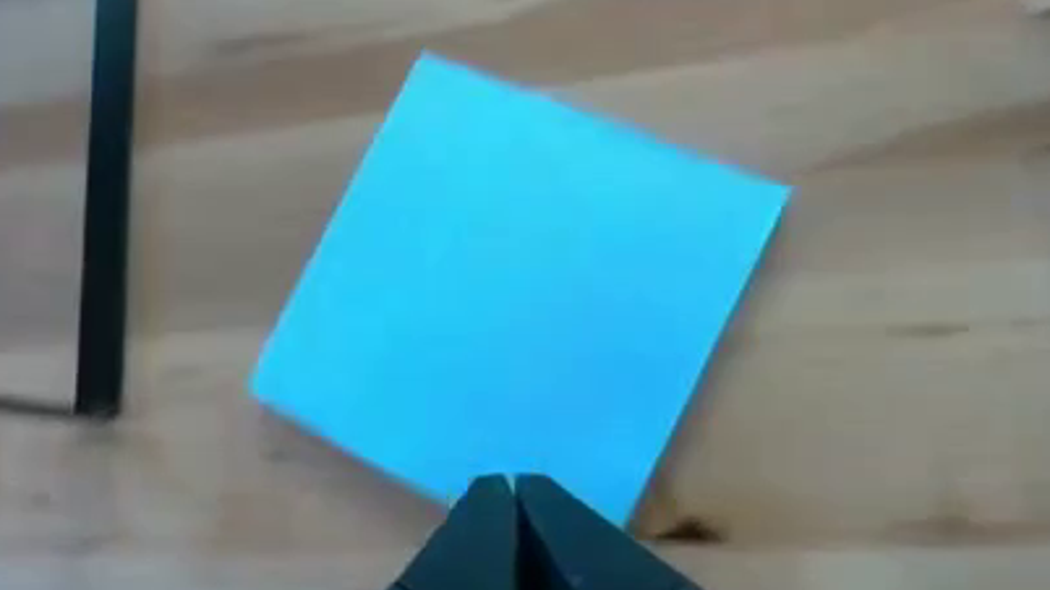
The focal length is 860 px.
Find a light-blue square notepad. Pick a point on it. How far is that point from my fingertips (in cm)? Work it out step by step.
Where the fingertips would meet: at (524, 512), depth ~ 10.9 cm
Light-blue square notepad: at (505, 319), depth ~ 16.0 cm
Ahead = object depth - fingertip depth = 16.0 - 10.9 = 5.1 cm
Right of the fingertips ~ 0.1 cm
Down from the fingertips ~ -2.7 cm
Straight-line distance = sqrt(ahead**2 + right**2 + down**2) = sqrt(5.1**2 + 0.1**2 + (-2.7)**2) = 5.8 cm
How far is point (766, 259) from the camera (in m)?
0.158
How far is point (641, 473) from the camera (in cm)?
15.0
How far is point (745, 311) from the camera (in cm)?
15.8
